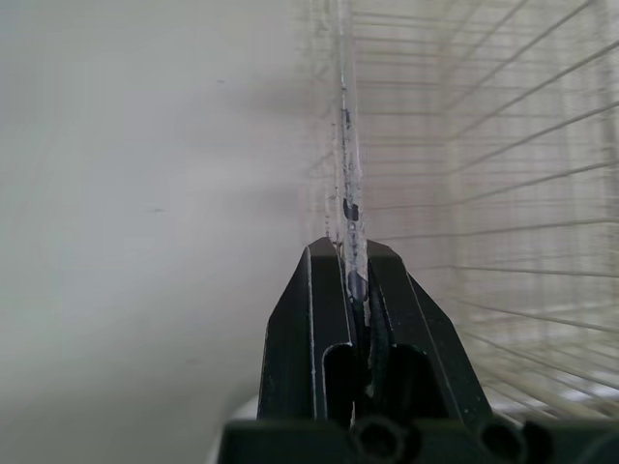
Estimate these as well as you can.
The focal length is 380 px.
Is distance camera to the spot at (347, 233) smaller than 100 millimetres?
yes
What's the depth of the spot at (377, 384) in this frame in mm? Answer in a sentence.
The spot at (377, 384) sits 64 millimetres from the camera.
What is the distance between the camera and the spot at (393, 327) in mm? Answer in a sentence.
The camera sees the spot at (393, 327) at a depth of 62 millimetres.
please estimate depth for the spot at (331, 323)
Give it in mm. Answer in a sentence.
The camera is separated from the spot at (331, 323) by 63 millimetres.
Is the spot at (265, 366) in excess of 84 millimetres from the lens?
no
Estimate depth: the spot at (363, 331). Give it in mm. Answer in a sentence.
The camera sees the spot at (363, 331) at a depth of 69 millimetres.
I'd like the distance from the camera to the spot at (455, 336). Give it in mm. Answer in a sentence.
Judging by eye, the spot at (455, 336) is 64 millimetres from the camera.
